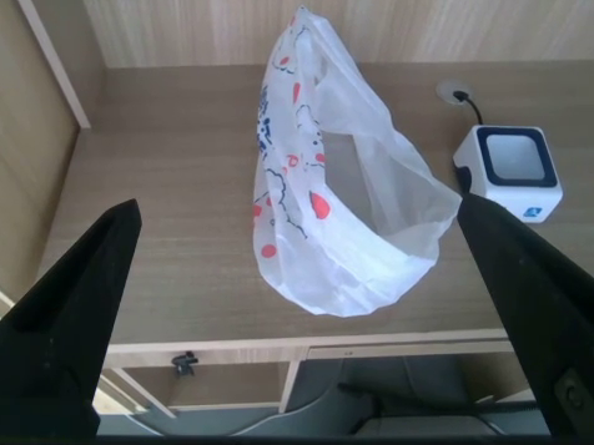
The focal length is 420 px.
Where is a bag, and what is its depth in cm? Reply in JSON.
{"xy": [316, 246], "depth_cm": 42.0}
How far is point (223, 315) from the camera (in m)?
0.452
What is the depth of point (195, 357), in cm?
48.3
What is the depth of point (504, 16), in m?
0.630
